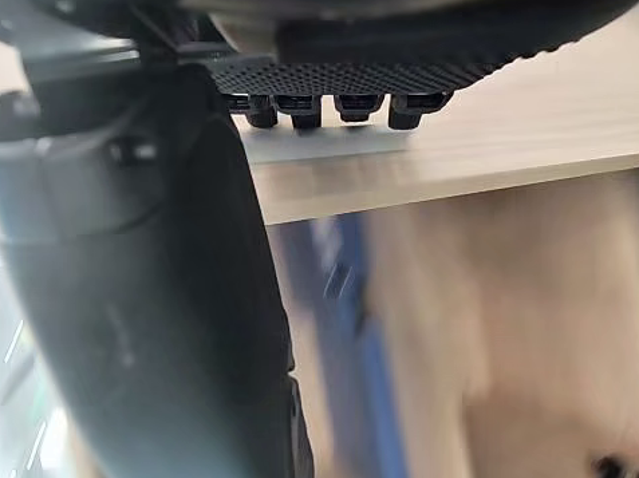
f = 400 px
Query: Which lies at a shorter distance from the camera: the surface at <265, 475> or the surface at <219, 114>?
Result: the surface at <219, 114>
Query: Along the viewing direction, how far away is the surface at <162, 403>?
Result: 2.6 inches
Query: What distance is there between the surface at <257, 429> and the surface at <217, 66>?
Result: 2.5 inches
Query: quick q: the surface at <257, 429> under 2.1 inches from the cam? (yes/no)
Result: no
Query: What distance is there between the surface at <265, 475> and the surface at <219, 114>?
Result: 2.7 inches
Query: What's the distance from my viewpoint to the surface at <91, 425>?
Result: 2.7 inches
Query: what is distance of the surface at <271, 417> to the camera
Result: 3.2 inches
